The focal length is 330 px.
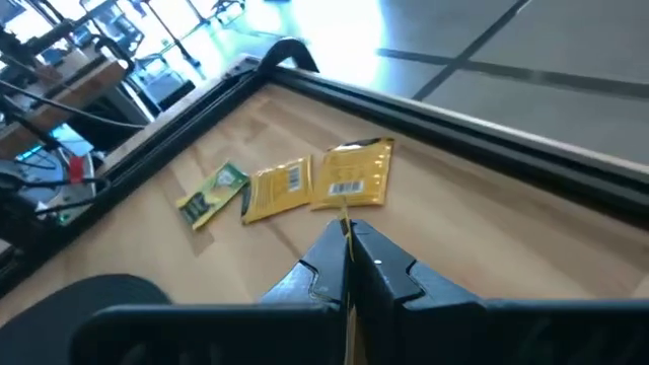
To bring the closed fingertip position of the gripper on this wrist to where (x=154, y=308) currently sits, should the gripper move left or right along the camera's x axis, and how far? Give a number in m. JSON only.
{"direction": "left", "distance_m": 0.028}

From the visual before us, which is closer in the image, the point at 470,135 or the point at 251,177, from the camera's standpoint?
the point at 470,135

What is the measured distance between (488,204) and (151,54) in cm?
410.2

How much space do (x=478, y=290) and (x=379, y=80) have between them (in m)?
1.939

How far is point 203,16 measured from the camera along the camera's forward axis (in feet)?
12.720

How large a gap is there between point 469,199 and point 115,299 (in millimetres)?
322

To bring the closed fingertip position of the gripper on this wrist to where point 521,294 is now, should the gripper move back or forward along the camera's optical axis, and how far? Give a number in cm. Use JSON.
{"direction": "forward", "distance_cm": 6.3}

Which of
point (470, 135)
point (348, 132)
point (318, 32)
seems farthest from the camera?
point (318, 32)

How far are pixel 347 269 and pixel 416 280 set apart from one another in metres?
0.015

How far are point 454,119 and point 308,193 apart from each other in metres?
0.133

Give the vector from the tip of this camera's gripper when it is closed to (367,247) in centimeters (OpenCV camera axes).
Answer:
(0.1, -0.2, -2.7)

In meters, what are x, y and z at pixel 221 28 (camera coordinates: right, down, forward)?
(-1.326, -2.002, 4.327)

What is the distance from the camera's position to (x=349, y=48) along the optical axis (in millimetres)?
2460

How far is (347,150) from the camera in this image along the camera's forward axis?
0.996 feet

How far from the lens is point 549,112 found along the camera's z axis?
1.314 metres

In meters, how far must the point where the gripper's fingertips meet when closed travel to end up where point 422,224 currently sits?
0.131

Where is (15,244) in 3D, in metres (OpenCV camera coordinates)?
(-0.378, 0.080, 0.402)

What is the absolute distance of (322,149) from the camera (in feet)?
1.077

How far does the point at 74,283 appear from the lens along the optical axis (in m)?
0.354

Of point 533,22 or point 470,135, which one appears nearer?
point 470,135

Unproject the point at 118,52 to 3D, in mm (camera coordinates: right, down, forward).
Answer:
(-840, -528, 1343)

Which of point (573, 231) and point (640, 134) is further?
point (640, 134)

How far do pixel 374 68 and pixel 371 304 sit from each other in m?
2.181

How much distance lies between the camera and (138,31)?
332.4cm

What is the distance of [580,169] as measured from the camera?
18.8cm

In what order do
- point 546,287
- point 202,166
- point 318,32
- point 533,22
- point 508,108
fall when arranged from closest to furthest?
point 546,287
point 202,166
point 508,108
point 533,22
point 318,32

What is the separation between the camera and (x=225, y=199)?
0.336 meters
